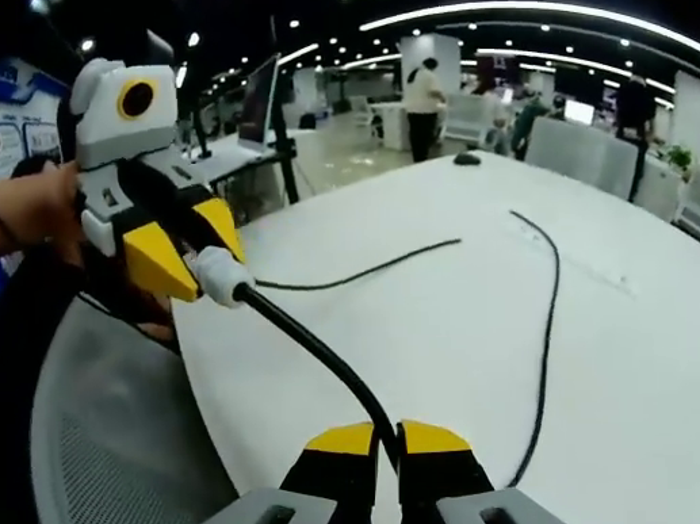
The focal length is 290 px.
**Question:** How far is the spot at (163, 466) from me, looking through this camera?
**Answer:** 190 millimeters

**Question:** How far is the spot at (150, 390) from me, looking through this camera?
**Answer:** 267 millimeters

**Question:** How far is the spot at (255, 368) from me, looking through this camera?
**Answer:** 312 millimeters

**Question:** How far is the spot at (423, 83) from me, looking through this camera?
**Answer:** 2933 millimeters

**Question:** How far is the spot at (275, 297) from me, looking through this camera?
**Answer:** 420 millimeters

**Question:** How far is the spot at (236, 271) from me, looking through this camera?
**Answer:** 118 millimeters

